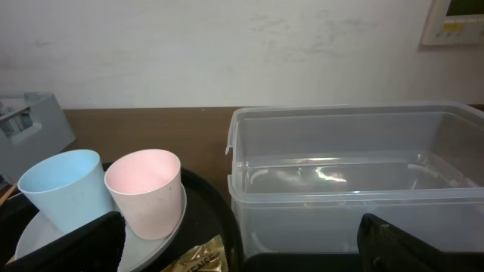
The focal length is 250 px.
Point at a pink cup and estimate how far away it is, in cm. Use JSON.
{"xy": [141, 177], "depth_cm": 28.6}
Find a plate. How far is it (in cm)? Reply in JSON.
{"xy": [141, 251], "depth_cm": 27.2}
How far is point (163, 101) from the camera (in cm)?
64.6
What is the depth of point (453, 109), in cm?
34.1
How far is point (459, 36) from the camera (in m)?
0.51
